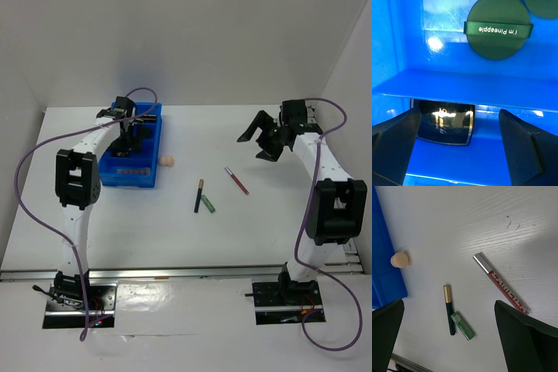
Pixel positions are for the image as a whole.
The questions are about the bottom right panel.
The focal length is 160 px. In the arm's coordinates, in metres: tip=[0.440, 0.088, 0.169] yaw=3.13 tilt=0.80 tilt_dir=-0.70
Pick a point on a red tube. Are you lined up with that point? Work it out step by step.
Red tube: at (501, 283)
Going straight down, the gripper lands at: (509, 266)
Error right in the image ~ -0.005 m
Error up in the image ~ -0.031 m
Image right, in the arm's axes = (cos(yaw), sin(yaw)) = (cos(3.13), sin(3.13)) = (-1.000, 0.012)
Image up, in the arm's axes = (-sin(yaw), cos(yaw)) = (-0.012, -1.000)
Move = error right * image right + error up * image up = -0.005 * (-1.000, 0.012) + (-0.031) * (-0.012, -1.000) = (0.005, 0.031) m
Target = tip + move = (0.440, 0.088) + (0.005, 0.031) = (0.445, 0.119) m
Length of the move = sqrt(0.005**2 + 0.031**2) = 0.031 m
Lined up (within 0.02 m)? 0.031 >= 0.02, so no
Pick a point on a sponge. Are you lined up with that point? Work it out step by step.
Sponge: at (399, 259)
Going straight down, the gripper lands at: (509, 266)
Error right in the image ~ -0.262 m
Error up in the image ~ -0.025 m, ignoring height (the point only appears above the landing spot because of the viewpoint)
Image right, in the arm's axes = (cos(yaw), sin(yaw)) = (cos(3.13), sin(3.13)) = (-1.000, 0.012)
Image up, in the arm's axes = (-sin(yaw), cos(yaw)) = (-0.012, -1.000)
Move = error right * image right + error up * image up = -0.262 * (-1.000, 0.012) + (-0.025) * (-0.012, -1.000) = (0.262, 0.022) m
Target = tip + move = (0.440, 0.088) + (0.262, 0.022) = (0.702, 0.110) m
Length of the move = sqrt(0.262**2 + 0.022**2) = 0.263 m
Lined up (within 0.02 m)? 0.263 >= 0.02, so no
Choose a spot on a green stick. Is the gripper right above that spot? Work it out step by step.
Green stick: at (463, 326)
Going straight down, the gripper lands at: (509, 266)
Error right in the image ~ -0.080 m
Error up in the image ~ -0.153 m
Image right, in the arm's axes = (cos(yaw), sin(yaw)) = (cos(3.13), sin(3.13)) = (-1.000, 0.012)
Image up, in the arm's axes = (-sin(yaw), cos(yaw)) = (-0.012, -1.000)
Move = error right * image right + error up * image up = -0.080 * (-1.000, 0.012) + (-0.153) * (-0.012, -1.000) = (0.082, 0.152) m
Target = tip + move = (0.440, 0.088) + (0.082, 0.152) = (0.522, 0.240) m
Length of the move = sqrt(0.082**2 + 0.152**2) = 0.173 m
Lined up (within 0.02 m)? 0.173 >= 0.02, so no
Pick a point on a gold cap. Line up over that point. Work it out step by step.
Gold cap: at (447, 293)
Going straight down, the gripper lands at: (509, 266)
Error right in the image ~ -0.125 m
Error up in the image ~ -0.085 m
Image right, in the arm's axes = (cos(yaw), sin(yaw)) = (cos(3.13), sin(3.13)) = (-1.000, 0.012)
Image up, in the arm's axes = (-sin(yaw), cos(yaw)) = (-0.012, -1.000)
Move = error right * image right + error up * image up = -0.125 * (-1.000, 0.012) + (-0.085) * (-0.012, -1.000) = (0.126, 0.084) m
Target = tip + move = (0.440, 0.088) + (0.126, 0.084) = (0.566, 0.172) m
Length of the move = sqrt(0.126**2 + 0.084**2) = 0.151 m
Lined up to begin with (within 0.02 m)? 0.151 >= 0.02, so no
